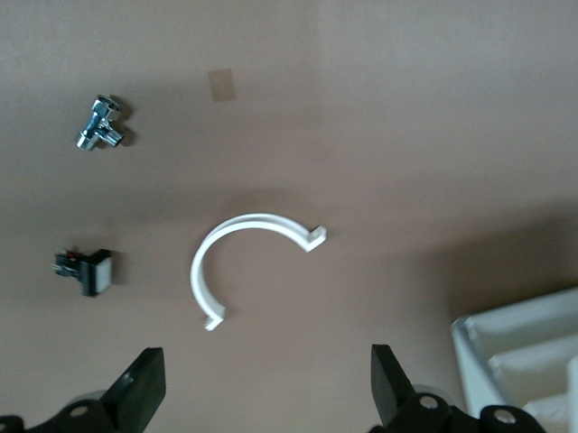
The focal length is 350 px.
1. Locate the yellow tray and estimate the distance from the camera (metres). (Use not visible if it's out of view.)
not visible
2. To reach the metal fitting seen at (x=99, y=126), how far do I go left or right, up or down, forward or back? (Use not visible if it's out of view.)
Left 0.184 meters / up 0.140 meters / forward 0.199 meters.
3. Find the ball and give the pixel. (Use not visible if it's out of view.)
not visible
